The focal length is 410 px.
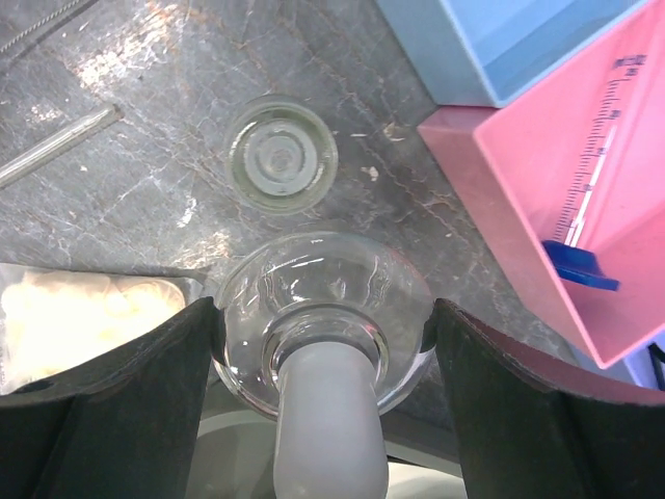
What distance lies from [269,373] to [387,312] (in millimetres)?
44

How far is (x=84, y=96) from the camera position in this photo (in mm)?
200

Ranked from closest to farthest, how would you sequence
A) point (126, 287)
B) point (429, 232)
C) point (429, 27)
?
point (429, 27) → point (126, 287) → point (429, 232)

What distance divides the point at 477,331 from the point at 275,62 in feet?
0.56

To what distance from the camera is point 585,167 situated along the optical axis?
8.74 inches

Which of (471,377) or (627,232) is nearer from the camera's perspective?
(471,377)

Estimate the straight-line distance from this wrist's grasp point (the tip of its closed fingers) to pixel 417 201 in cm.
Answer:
12.0

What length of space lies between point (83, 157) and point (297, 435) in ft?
0.62

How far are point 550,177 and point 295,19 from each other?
172 millimetres

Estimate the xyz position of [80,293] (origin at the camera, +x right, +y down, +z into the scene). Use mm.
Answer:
(-134, 23, 216)

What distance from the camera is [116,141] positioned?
209 millimetres

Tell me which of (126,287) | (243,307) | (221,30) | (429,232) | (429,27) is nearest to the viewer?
(243,307)

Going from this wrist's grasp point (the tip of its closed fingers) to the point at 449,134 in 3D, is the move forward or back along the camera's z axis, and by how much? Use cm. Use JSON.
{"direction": "forward", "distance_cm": 3.6}

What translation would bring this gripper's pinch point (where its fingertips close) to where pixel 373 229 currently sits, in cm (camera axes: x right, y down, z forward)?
(2.8, -3.3, 9.6)

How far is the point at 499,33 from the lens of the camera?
0.21 metres

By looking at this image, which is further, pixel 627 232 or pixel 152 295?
pixel 627 232

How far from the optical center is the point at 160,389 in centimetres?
9.1

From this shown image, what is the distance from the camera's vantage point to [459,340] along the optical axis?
0.11 m

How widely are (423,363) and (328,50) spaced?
6.34 inches

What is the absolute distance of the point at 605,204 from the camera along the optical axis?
0.22 metres

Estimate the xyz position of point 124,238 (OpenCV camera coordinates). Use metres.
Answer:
(-0.116, -0.007, 0.226)

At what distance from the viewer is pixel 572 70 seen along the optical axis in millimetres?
225

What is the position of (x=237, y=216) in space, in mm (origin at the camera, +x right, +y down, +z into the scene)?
(-53, -19, 231)

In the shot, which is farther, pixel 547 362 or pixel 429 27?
pixel 429 27

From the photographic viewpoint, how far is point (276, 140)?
0.14 meters

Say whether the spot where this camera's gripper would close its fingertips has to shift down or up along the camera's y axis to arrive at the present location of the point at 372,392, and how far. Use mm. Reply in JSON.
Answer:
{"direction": "down", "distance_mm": 20}

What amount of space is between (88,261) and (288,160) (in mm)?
155
